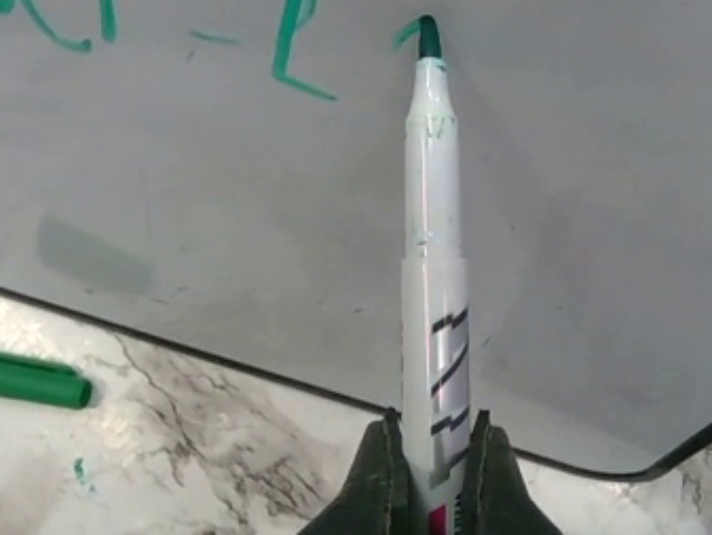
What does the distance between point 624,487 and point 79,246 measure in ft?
0.63

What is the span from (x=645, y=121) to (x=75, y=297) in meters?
0.21

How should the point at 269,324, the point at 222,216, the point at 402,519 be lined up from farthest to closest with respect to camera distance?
the point at 269,324 → the point at 222,216 → the point at 402,519

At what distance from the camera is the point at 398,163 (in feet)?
0.53

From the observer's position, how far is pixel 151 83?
0.17 metres

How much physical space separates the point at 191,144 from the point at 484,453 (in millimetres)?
98

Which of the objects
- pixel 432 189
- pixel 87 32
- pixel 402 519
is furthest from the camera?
pixel 87 32

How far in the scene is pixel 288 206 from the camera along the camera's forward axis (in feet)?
0.63

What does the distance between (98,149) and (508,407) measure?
13.5cm

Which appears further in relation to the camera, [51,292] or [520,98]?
[51,292]

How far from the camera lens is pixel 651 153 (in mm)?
135

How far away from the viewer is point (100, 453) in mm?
295

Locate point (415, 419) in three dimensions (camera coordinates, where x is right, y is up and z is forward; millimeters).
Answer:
(9, -22, 119)

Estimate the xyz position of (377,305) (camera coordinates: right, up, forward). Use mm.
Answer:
(6, -10, 220)

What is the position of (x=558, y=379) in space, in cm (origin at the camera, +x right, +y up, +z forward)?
(5.6, -3.1, 22.3)

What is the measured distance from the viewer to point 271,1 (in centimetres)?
13.8

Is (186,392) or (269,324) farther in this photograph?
(186,392)

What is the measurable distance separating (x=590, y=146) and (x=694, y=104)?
0.068ft

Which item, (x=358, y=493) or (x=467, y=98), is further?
(x=467, y=98)

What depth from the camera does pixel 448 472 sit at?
11.3cm

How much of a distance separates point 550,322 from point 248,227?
0.08 metres

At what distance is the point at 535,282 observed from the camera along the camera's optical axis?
7.17 inches

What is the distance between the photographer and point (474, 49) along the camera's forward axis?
130mm
